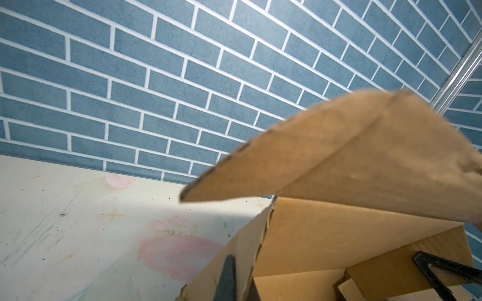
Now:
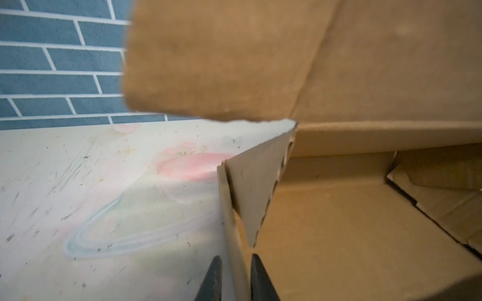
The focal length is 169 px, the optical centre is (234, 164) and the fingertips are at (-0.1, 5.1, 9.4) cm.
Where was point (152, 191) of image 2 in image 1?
[125, 287]
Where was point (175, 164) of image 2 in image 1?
[160, 247]
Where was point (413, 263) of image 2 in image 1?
out of view
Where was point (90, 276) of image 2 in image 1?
out of view
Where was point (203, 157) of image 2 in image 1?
[191, 242]
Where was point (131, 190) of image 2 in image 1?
[101, 280]
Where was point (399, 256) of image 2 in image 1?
out of view
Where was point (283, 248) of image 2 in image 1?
out of view
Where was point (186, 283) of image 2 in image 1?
out of view
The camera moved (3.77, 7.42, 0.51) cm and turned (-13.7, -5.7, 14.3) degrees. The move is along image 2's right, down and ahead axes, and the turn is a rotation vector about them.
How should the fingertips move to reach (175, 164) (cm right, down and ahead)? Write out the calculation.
Match in image 1: (160, 247)
Lens distortion: small, but non-square pixels can throw off triangulation
Estimated depth ≈ 28.5 cm
Right of the camera = (x − centre x) × depth ÷ focal length = (175 − 234) × 28.5 ÷ 169 = -9.9 cm
Down from the camera = (y − centre y) × depth ÷ focal length = (164 − 164) × 28.5 ÷ 169 = 0.0 cm
Offset = (right, down, depth) − fingertips = (-9.9, 0.0, 28.5) − (-0.1, 5.1, 9.4) = (-9.8, -5.1, 19.1) cm
If I closed now, would that point be between the fingertips? no
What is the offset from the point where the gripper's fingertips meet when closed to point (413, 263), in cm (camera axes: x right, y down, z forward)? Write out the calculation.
Match in image 1: out of view, so can't triangulate
Estimated depth ≈ 17.7 cm
Right of the camera ≈ 18.9 cm
Down from the camera ≈ 9.6 cm
Offset = (right, down, depth) − fingertips = (18.9, 9.6, 17.7) − (-0.1, 5.1, 9.4) = (19.0, 4.5, 8.3) cm
If I closed now, would that point be between the fingertips? no
